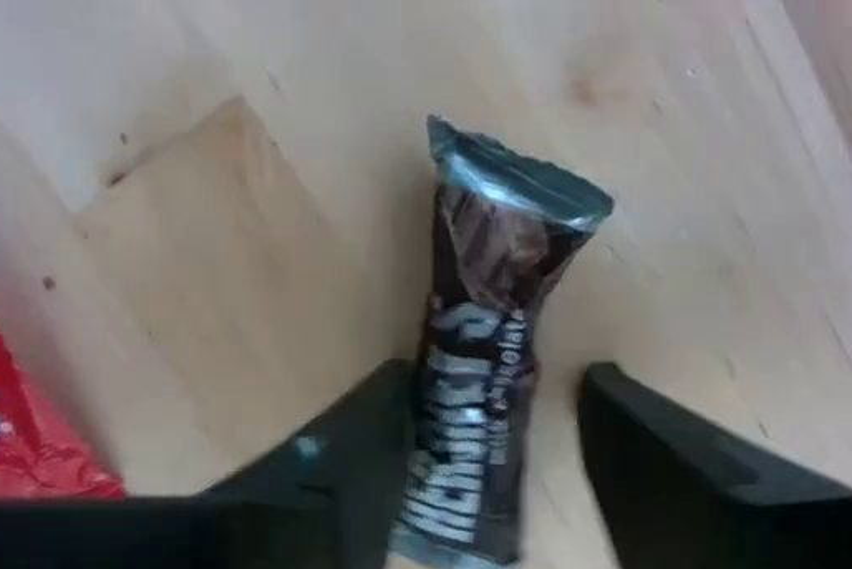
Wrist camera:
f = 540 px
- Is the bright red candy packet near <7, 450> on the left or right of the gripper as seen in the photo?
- left
